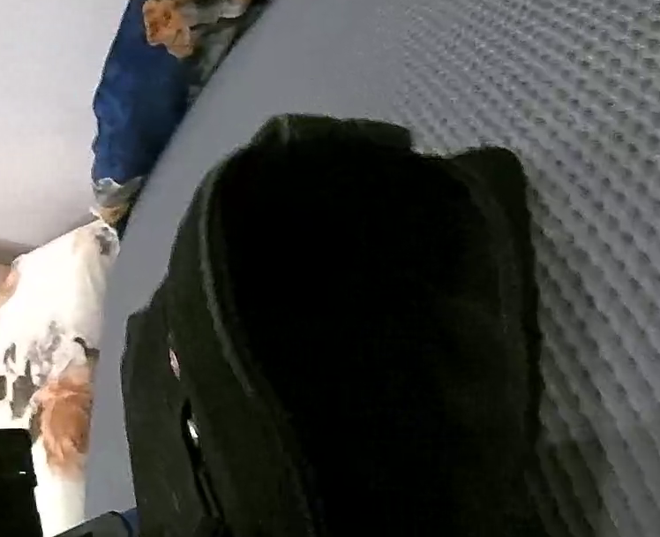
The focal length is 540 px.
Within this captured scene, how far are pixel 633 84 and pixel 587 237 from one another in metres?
0.040

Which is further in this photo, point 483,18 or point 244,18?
point 244,18

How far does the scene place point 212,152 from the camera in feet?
1.411

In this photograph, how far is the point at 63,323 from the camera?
775 mm

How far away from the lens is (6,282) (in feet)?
3.093

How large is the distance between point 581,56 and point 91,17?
62.6 centimetres

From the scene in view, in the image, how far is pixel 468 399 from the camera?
0.335 feet

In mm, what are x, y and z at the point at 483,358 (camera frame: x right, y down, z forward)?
(30, 17, 104)

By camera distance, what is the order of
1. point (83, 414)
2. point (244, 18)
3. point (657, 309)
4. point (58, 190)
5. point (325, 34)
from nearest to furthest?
point (657, 309)
point (325, 34)
point (244, 18)
point (83, 414)
point (58, 190)

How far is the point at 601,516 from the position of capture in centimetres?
8.6

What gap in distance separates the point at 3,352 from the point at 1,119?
1.334 feet

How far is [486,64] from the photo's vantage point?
15.8 centimetres

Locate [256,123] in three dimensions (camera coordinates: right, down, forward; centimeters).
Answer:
(-4.8, -9.6, 34.5)

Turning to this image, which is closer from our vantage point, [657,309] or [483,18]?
[657,309]

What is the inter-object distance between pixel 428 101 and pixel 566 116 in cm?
6.3

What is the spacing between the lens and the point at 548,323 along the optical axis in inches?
4.47

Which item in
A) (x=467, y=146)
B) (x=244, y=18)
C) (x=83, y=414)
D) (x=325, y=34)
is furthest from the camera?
(x=83, y=414)

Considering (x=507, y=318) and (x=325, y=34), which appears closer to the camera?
(x=507, y=318)

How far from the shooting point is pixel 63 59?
0.637 metres

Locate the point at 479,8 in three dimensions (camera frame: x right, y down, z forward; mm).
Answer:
(49, -93, 170)

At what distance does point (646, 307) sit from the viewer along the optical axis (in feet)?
0.308

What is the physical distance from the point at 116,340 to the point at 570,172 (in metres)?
0.613
